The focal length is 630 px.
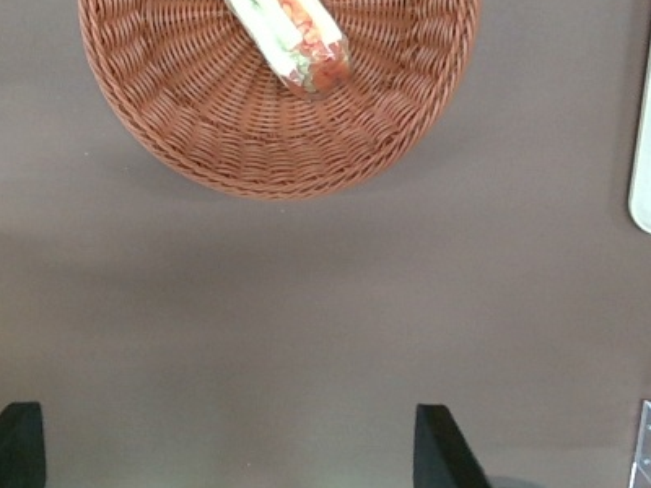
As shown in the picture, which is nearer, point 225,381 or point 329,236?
point 329,236

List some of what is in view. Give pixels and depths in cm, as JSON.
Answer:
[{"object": "round reddish-brown basket", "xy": [145, 88], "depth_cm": 49.1}]

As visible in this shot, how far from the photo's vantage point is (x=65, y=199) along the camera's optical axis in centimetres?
54.7

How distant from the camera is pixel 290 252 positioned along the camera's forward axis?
0.58 m

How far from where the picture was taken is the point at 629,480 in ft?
2.30

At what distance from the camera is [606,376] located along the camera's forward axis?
649mm

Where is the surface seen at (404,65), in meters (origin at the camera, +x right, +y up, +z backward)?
(0.064, 0.145, -0.512)

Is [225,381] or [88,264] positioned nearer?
[88,264]

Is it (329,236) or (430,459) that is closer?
(430,459)

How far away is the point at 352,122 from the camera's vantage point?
20.70 inches

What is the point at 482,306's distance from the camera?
2.008 ft

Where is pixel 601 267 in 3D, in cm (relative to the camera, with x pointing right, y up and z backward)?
(25.4, -2.1, -60.4)

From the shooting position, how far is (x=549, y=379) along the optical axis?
64.7 centimetres

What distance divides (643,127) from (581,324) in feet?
0.64

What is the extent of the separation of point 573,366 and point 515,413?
0.246 ft

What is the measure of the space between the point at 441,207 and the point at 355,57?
0.15 metres

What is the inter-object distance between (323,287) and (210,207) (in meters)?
0.13

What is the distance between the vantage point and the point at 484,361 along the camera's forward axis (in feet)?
2.08
